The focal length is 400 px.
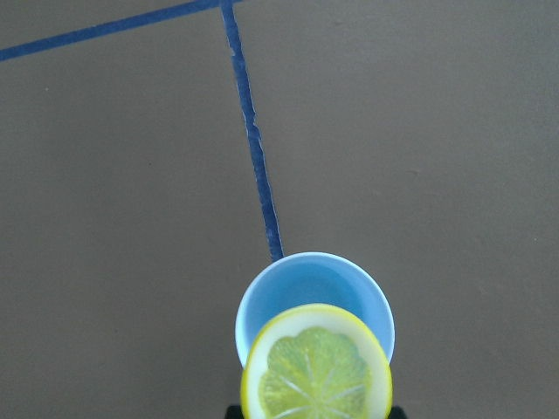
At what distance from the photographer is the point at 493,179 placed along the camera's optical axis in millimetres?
281

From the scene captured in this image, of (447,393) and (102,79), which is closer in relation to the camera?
(447,393)

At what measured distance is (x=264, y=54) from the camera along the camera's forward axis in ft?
0.997

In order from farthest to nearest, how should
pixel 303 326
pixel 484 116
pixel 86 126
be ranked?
pixel 86 126, pixel 484 116, pixel 303 326

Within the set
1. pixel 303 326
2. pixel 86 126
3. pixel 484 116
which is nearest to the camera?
pixel 303 326

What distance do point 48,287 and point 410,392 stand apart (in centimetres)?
26.6

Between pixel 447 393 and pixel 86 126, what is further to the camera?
pixel 86 126

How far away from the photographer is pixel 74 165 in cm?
30.5

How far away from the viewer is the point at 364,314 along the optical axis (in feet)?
0.694

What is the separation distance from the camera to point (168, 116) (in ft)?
0.997

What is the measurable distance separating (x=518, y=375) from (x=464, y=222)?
10.6 centimetres

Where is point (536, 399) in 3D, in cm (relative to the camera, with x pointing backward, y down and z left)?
(-26.3, 12.5, -16.7)

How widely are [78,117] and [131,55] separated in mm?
63

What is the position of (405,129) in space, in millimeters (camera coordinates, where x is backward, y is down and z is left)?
(-290, -56, -90)

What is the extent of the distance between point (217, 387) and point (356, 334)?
7.05 inches

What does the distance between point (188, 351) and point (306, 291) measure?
0.369 ft

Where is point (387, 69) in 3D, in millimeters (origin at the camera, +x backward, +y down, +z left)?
(-296, -102, -78)

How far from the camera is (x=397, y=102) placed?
29.2 centimetres

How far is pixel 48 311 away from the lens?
293 mm

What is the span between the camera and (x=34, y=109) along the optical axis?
1.025ft

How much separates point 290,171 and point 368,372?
182 mm

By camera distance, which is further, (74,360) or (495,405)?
(74,360)

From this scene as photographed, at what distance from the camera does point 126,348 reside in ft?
0.938
